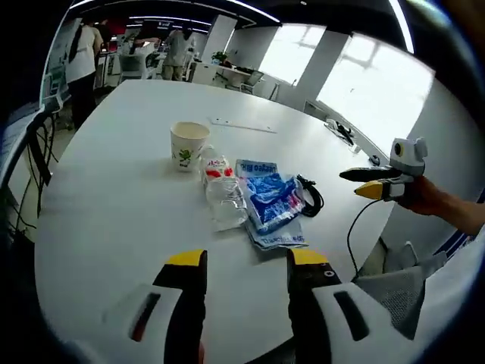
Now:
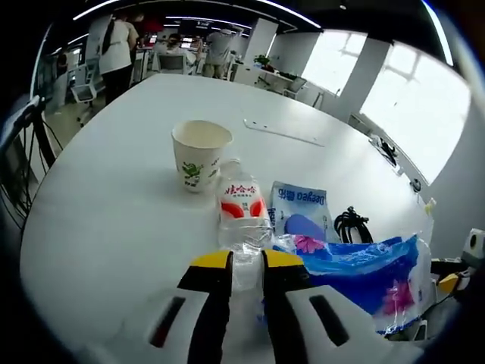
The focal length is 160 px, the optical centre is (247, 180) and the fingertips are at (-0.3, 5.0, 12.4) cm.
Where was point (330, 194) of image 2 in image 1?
[281, 167]
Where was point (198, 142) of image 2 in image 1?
[189, 135]
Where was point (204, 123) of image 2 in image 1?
[189, 123]
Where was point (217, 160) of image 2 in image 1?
[201, 147]
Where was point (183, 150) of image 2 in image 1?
[180, 141]
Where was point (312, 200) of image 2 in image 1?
[266, 170]
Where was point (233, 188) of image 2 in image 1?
[212, 162]
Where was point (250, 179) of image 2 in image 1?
[222, 157]
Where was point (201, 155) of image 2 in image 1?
[192, 143]
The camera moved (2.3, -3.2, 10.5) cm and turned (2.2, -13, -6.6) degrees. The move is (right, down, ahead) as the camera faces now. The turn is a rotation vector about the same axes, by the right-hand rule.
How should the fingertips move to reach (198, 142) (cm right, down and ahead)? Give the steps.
In image 1: (189, 135)
Lens distortion: too large to triangulate
Depth by eye ≈ 20.4 cm
Right of the camera ≈ -6.7 cm
Down from the camera ≈ -5.2 cm
From the fingertips = (right, down, depth) - fingertips = (-6.7, -5.2, 20.4) - (-0.3, 5.0, 12.4) = (-6.4, -10.2, 8.0) cm
Between the fingers? no
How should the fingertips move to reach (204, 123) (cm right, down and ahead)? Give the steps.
In image 1: (189, 123)
Lens distortion: too large to triangulate
Depth by eye ≈ 19.8 cm
Right of the camera ≈ -5.8 cm
Down from the camera ≈ -7.6 cm
From the fingertips = (right, down, depth) - fingertips = (-5.8, -7.6, 19.8) - (-0.3, 5.0, 12.4) = (-5.5, -12.6, 7.4) cm
Between the fingers? no
